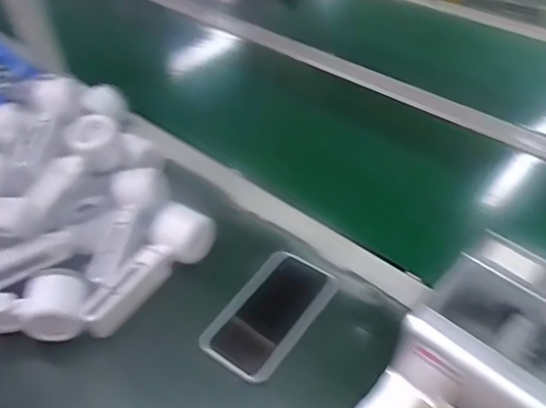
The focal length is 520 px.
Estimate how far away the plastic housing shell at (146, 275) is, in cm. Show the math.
Opposite edges: (198, 212), (95, 337)
True size across the view: about 17.1 cm
Apparent size = sqrt((198 - 95)^2 + (337 - 212)^2) = 162 px
Distance from the camera = focal length * true size / apparent size = 520 * 17.1 / 162 = 54.9 cm
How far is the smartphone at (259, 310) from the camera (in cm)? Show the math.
Opposite edges: (309, 263), (226, 367)
True size across the view: about 13.7 cm
Apparent size = sqrt((309 - 226)^2 + (367 - 263)^2) = 133 px
Distance from the camera = focal length * true size / apparent size = 520 * 13.7 / 133 = 53.6 cm
